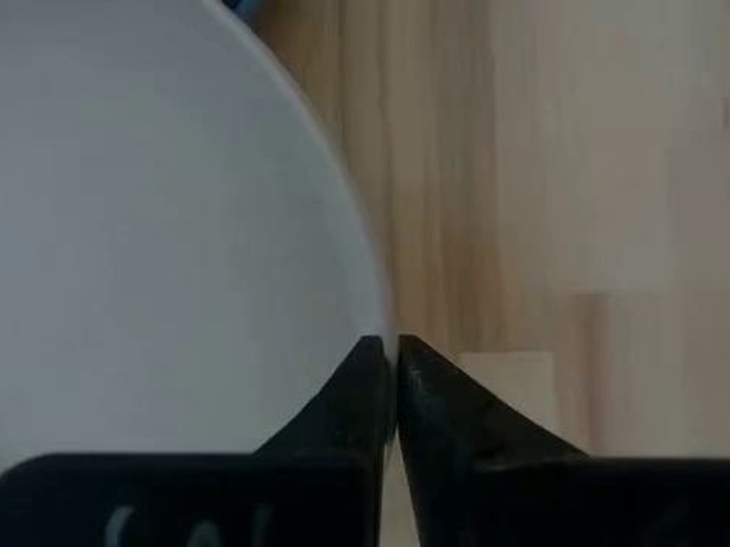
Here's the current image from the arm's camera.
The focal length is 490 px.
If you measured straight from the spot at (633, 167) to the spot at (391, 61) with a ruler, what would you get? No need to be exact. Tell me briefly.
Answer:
About 12 cm.
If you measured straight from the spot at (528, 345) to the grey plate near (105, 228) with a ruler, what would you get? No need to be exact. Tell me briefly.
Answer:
About 17 cm.
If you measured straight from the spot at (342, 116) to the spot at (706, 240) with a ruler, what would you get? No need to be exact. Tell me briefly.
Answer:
About 17 cm.
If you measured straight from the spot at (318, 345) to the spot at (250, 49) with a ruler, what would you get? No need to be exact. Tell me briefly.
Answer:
About 7 cm.
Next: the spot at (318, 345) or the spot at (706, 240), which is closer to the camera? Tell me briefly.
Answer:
The closer one is the spot at (318, 345).
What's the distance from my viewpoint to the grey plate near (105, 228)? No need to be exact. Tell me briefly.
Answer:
Roughly 14 cm.
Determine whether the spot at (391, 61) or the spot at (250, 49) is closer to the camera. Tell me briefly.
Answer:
The spot at (250, 49) is closer.
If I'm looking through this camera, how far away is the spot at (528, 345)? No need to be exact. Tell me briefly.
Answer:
22 cm from the camera.
